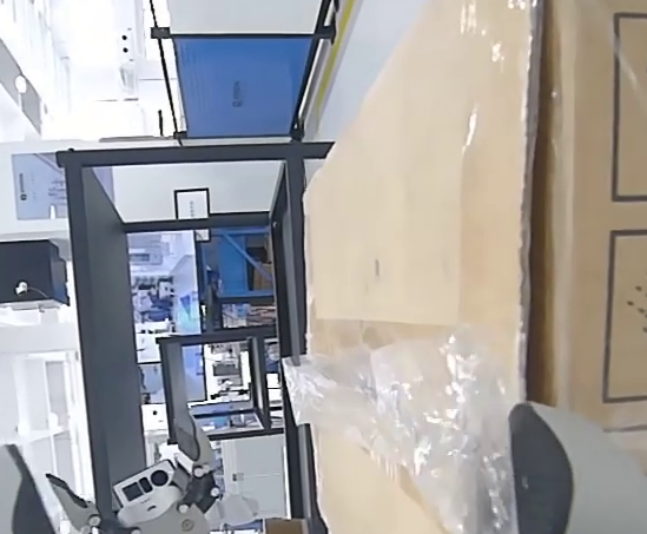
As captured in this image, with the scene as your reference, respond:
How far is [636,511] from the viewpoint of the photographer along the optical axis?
0.080 metres

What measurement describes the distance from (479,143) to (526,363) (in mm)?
58

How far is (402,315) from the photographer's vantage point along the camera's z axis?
205 millimetres

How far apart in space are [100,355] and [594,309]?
0.818 meters

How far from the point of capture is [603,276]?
0.126 metres

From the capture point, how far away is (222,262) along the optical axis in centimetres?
348.2

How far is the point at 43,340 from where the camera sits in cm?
445.6

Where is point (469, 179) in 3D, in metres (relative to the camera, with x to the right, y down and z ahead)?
(0.037, -0.021, 0.157)

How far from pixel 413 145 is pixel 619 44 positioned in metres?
0.079

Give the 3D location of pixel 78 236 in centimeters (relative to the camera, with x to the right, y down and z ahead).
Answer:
(-37.0, -4.0, 85.7)

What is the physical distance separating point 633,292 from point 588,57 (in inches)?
1.97

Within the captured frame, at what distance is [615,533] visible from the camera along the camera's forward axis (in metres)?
0.078

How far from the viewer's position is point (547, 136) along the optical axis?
13.0 cm

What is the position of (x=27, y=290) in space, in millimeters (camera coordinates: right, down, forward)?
(-1602, 136, 3011)

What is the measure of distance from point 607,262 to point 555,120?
0.105 feet

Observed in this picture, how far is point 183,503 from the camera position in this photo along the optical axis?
0.435 m

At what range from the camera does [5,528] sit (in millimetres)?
84

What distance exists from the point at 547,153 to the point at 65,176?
33.89 inches
